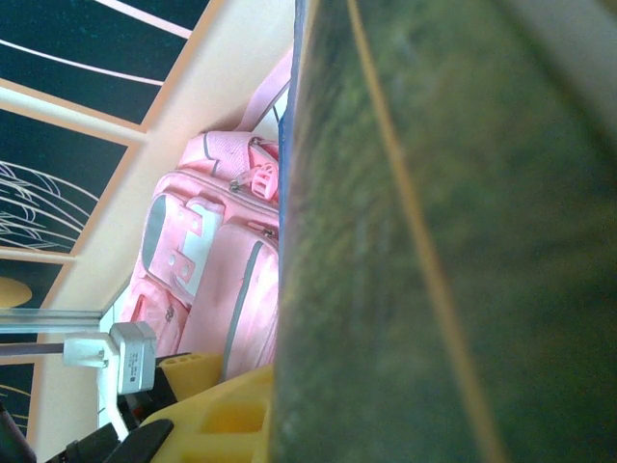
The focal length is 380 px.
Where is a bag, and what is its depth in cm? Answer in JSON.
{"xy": [229, 274], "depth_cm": 35.5}
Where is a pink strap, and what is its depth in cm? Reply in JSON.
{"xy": [275, 84], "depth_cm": 46.3}
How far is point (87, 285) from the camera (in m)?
0.796
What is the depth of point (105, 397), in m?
0.261
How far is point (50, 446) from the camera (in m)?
0.765
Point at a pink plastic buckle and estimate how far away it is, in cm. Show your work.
Pixel: (264, 185)
Opposite edges: (259, 196), (273, 165)
Size in the image = sqrt((273 - 259)**2 + (196 - 165)**2) = 34 px
Physical size ~ 3.4 cm
Depth = focal length * physical size / size in the image = 380 * 3.4 / 34 = 38.0 cm
